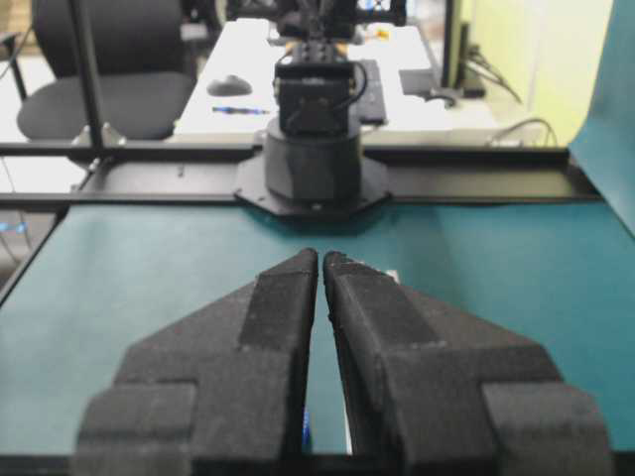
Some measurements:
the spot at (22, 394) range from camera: 53.8 centimeters.
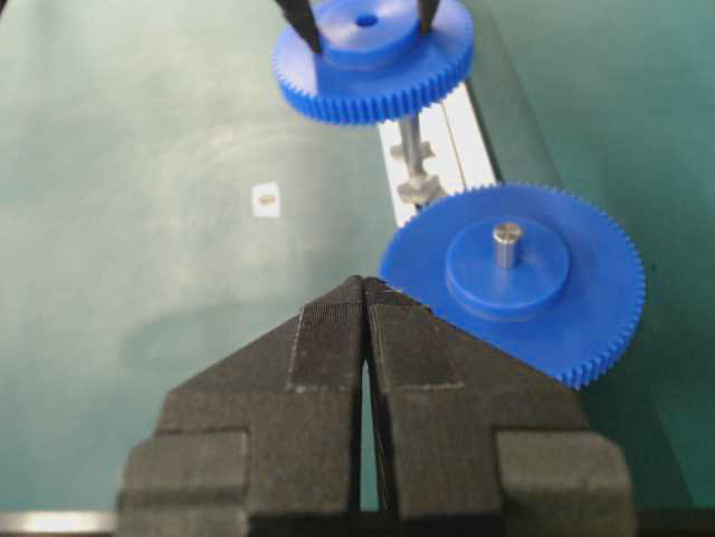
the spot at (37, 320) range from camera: 43.8 centimeters.
